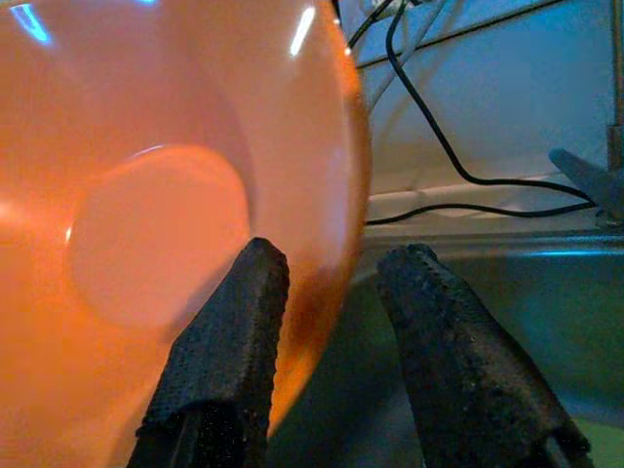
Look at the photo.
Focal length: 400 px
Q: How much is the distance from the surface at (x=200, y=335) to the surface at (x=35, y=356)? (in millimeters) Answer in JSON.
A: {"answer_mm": 138}
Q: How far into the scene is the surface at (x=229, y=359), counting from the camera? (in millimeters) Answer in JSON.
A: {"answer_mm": 62}
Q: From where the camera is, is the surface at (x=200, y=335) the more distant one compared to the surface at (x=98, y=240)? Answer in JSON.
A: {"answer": false}
